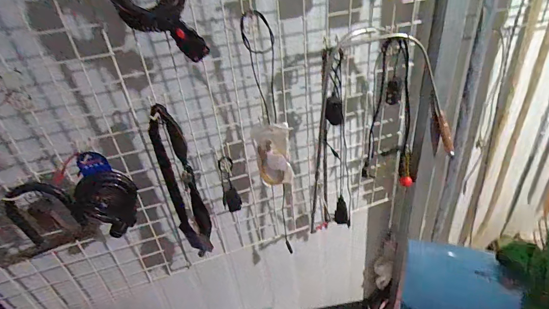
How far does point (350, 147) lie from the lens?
2.759 feet

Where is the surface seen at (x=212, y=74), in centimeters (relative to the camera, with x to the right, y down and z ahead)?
(-11.9, -15.3, 61.6)

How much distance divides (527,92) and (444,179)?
0.966 ft

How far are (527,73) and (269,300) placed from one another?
0.96 metres

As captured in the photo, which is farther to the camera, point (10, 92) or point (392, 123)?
point (392, 123)

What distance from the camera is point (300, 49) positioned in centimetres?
65.5

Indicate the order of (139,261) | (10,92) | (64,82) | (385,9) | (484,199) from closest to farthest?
(10,92) → (64,82) → (385,9) → (139,261) → (484,199)

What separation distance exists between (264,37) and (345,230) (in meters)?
0.66

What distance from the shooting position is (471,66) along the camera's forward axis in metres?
0.72

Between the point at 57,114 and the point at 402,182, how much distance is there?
81.3 centimetres

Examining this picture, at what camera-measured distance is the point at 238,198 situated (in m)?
0.73

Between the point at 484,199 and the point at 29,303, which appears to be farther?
the point at 484,199

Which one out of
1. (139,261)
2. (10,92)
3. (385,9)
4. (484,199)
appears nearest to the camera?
(10,92)

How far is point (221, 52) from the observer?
0.61 meters

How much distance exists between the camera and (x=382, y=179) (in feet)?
2.89

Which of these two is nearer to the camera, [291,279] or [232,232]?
[232,232]

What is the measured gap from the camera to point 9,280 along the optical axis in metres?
0.66

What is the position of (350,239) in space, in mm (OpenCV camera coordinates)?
(243, 271, 1028)

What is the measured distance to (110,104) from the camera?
23.01 inches

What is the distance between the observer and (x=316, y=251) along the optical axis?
3.316ft

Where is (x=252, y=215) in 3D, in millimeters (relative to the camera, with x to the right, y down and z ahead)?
(-57, 157, 826)

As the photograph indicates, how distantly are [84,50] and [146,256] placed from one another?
46.1cm

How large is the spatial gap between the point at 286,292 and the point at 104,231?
0.63m
